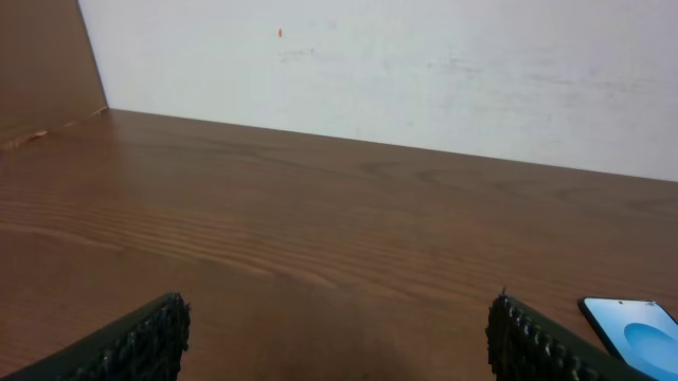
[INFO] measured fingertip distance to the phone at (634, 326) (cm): 34
